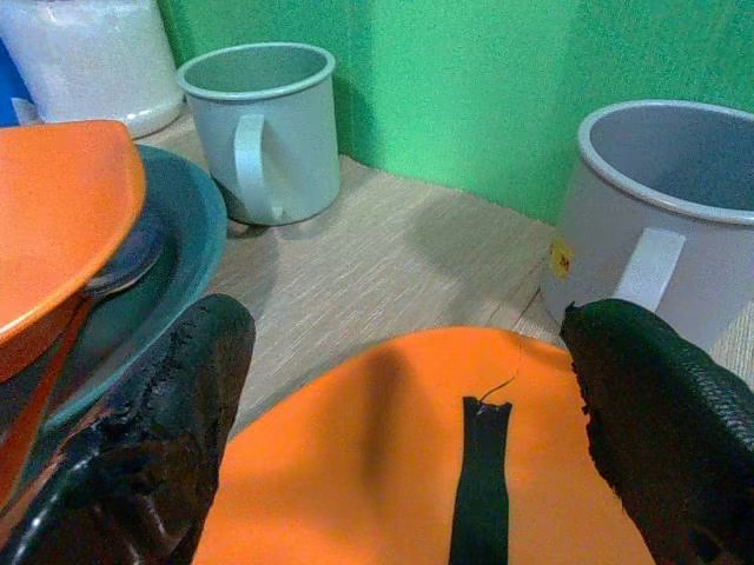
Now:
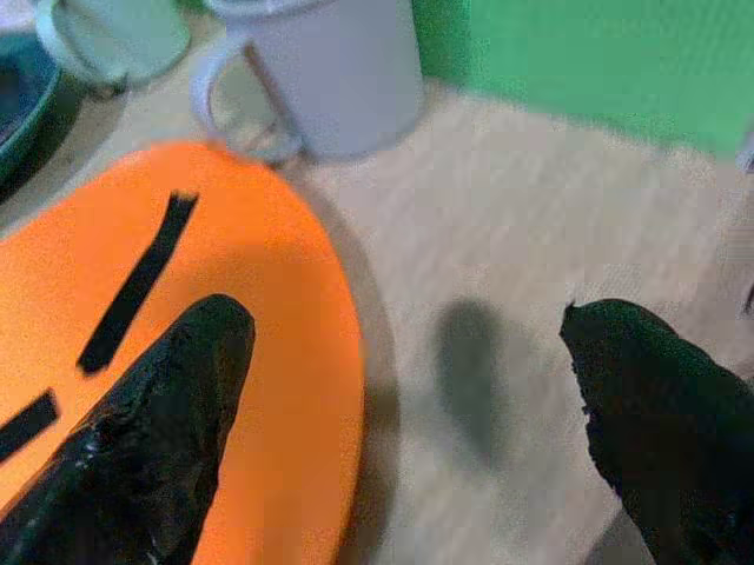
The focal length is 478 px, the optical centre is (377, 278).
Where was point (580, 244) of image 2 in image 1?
out of view
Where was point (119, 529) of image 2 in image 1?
on the gripper
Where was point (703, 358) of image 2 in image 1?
on the gripper
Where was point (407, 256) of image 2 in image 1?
out of view
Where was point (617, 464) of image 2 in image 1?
on the gripper
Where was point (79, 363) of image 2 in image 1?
out of view
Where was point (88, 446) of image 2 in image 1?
on the gripper
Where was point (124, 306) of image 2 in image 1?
out of view
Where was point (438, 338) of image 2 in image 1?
out of view
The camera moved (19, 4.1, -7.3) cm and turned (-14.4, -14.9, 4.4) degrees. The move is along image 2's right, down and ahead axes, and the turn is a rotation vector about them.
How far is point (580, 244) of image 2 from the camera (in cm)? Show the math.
Same point in image 1: out of view, so can't triangulate
Estimated depth ≈ 17.5 cm
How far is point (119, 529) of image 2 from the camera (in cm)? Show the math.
Same point in image 1: it moves with the camera, so can't triangulate
Estimated depth ≈ 5.7 cm
